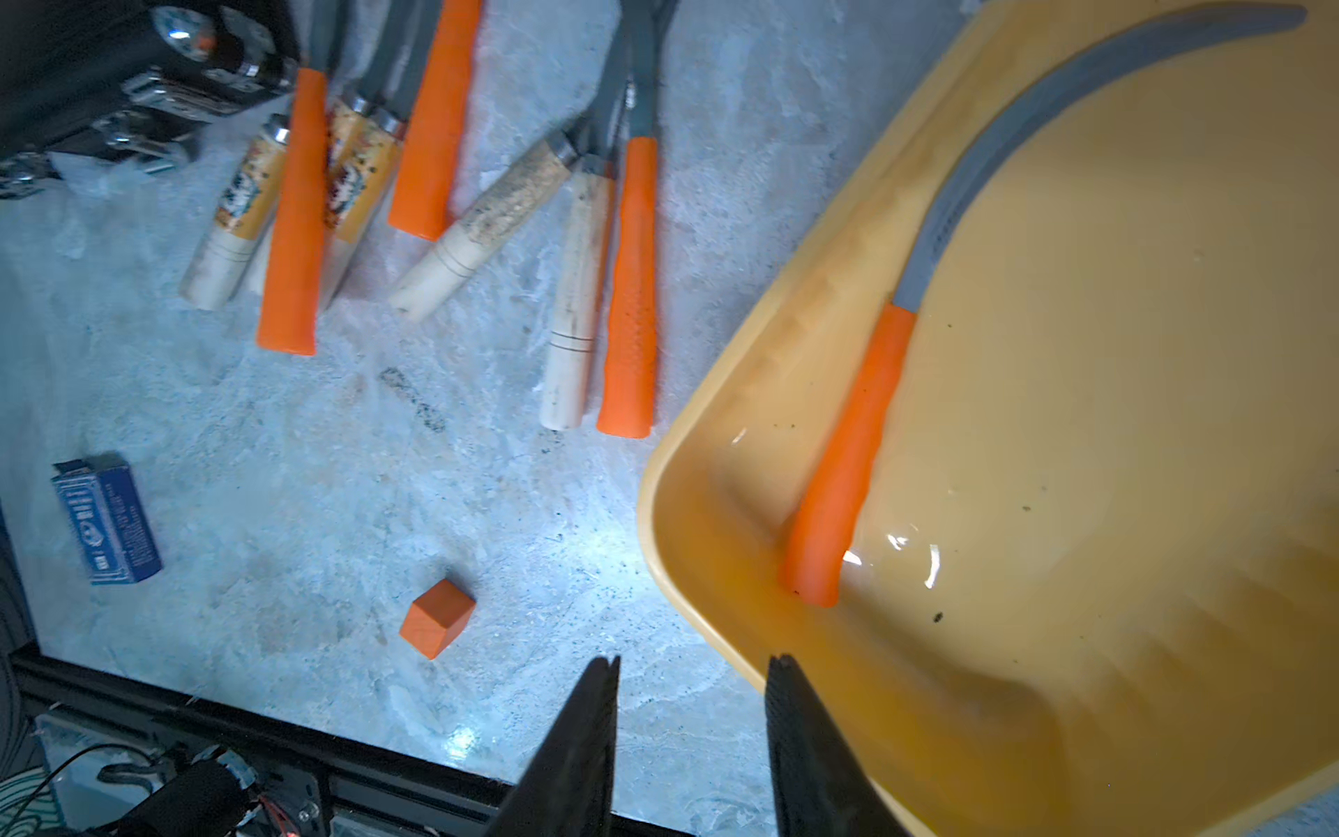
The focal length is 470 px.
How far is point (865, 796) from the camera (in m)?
0.062
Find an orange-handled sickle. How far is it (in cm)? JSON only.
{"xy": [420, 216], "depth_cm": 26.3}
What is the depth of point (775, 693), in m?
0.084
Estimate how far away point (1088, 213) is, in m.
0.201
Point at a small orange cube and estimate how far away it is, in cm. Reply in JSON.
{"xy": [439, 612], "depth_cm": 30.9}
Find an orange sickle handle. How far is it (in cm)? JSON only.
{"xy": [286, 333], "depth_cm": 25.7}
